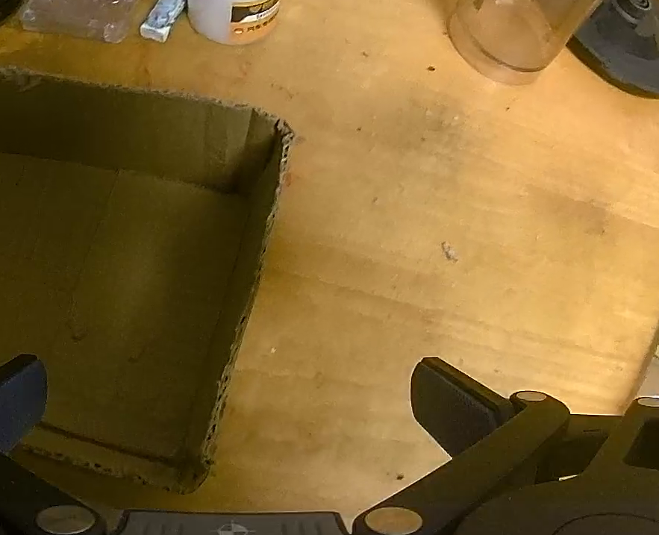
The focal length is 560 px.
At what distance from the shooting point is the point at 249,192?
26.0 centimetres

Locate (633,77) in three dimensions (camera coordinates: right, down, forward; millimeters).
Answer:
(228, -130, 348)

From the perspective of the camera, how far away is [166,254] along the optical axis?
0.818 ft

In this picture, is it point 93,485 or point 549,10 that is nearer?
point 93,485

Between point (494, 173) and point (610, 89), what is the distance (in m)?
0.144

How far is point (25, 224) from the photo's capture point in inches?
9.36

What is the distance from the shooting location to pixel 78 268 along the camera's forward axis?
23.8cm

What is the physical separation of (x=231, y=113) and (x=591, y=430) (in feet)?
0.549

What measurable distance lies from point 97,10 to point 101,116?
117 millimetres

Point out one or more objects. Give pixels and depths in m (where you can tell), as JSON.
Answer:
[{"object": "open cardboard box", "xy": [15, 246], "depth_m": 0.234}, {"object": "clear case", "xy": [78, 13]}, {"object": "counter", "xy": [463, 194], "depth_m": 0.300}]

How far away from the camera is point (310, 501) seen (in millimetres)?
235

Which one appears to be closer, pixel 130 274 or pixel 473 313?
pixel 130 274

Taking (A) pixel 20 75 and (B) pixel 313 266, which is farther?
(B) pixel 313 266

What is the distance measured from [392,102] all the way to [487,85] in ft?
0.230

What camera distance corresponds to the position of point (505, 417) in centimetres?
9.9

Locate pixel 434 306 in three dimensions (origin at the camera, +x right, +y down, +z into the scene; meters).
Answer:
(0.053, 0.019, 0.276)

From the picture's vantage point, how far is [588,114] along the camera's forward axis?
344 millimetres

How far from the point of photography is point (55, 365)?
8.79 inches
